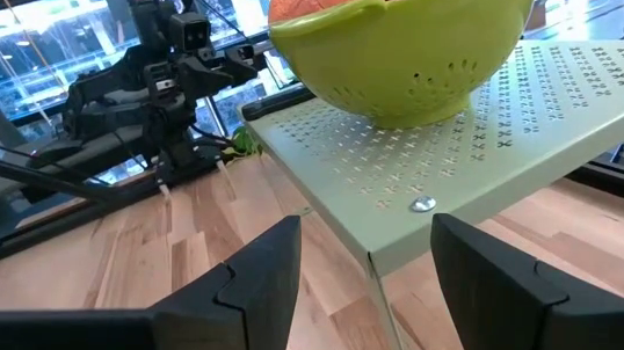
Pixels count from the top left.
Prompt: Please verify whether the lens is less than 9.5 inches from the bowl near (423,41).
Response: yes

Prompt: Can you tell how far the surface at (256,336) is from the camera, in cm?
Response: Close to 6.7 centimetres.

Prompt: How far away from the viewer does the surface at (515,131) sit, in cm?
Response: It's roughly 16.9 centimetres from the lens.

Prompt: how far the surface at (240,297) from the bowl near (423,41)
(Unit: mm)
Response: Best guess: 130 millimetres.

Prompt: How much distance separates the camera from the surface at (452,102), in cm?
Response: 19.5 centimetres.

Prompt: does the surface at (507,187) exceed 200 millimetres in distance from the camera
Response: no

